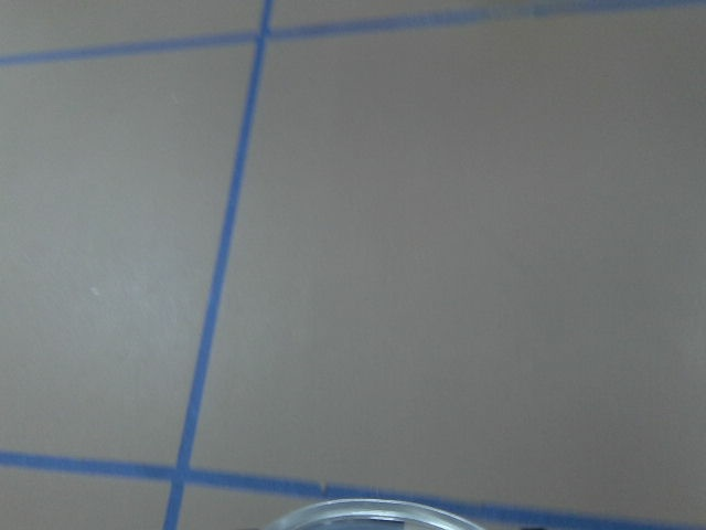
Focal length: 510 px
A string stretched from the spot at (x=665, y=412) to the spot at (x=412, y=332) would measure 0.166 meters.
Measured from the camera, the spot at (x=412, y=332) is 0.368 meters away.
The distance from the spot at (x=339, y=441) to the spot at (x=698, y=38) is 0.424 meters.
